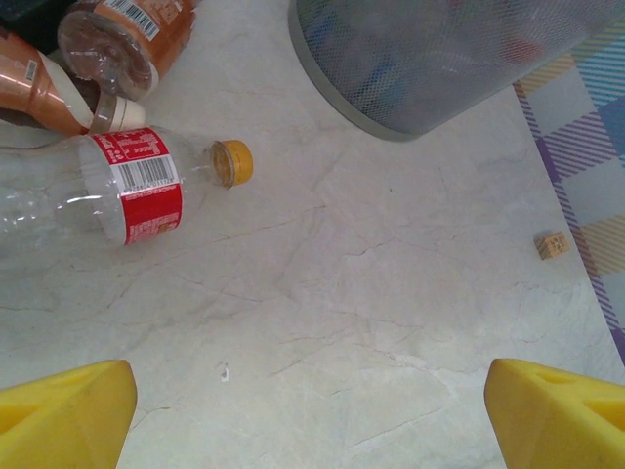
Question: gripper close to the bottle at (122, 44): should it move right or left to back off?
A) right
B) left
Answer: A) right

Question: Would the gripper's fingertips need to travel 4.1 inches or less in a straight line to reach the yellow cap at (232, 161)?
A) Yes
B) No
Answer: B) No

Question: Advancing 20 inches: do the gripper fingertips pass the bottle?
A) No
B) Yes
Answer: B) Yes

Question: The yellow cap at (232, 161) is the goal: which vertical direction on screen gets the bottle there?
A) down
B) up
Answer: A) down

